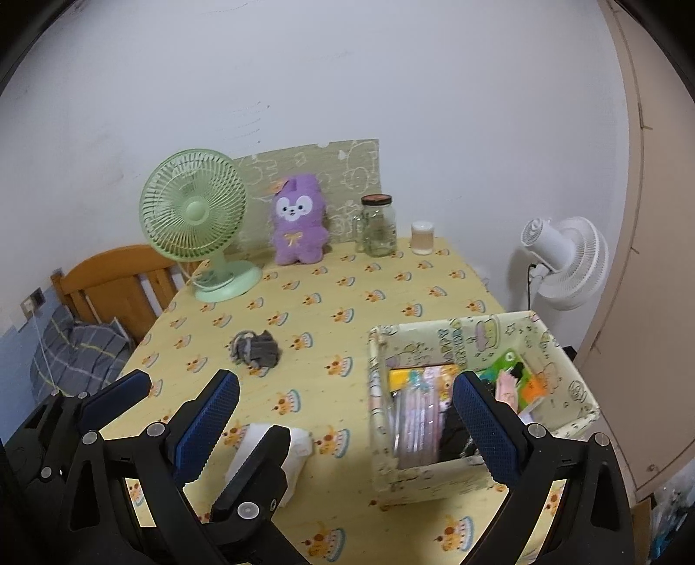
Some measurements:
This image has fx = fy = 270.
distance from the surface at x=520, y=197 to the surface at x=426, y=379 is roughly 72.0 cm
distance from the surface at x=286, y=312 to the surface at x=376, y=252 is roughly 27.2 cm
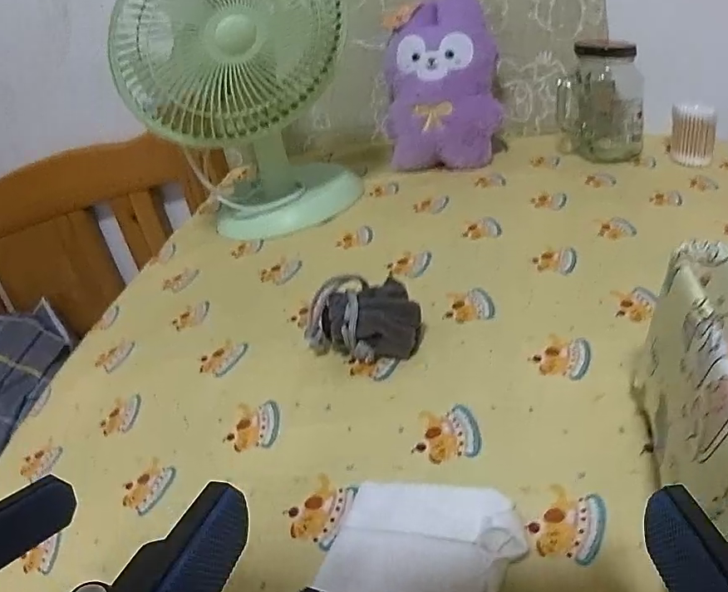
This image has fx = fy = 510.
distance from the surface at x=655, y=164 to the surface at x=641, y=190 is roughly 9.9 cm
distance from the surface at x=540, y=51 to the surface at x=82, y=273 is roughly 87.4 cm
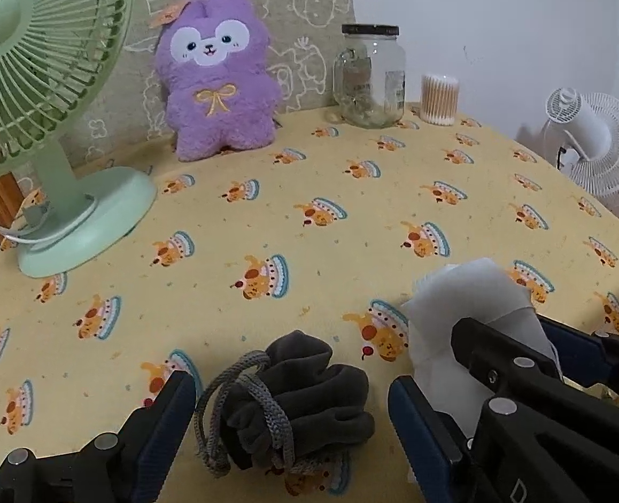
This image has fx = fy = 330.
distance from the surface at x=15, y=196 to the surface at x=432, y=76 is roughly 63.0 cm
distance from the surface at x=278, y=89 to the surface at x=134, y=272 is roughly 26.8 cm
